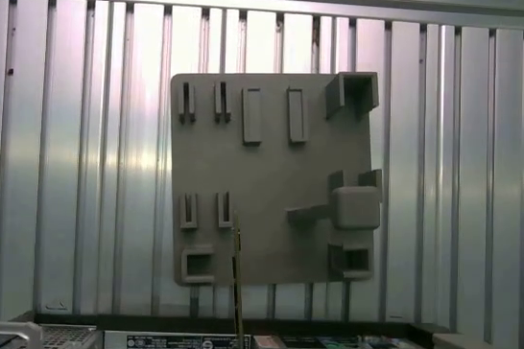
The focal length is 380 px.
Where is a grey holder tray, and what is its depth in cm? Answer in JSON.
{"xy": [271, 148], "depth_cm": 38.9}
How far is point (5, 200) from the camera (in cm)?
38.2
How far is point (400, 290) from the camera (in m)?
0.401
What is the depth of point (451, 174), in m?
0.409
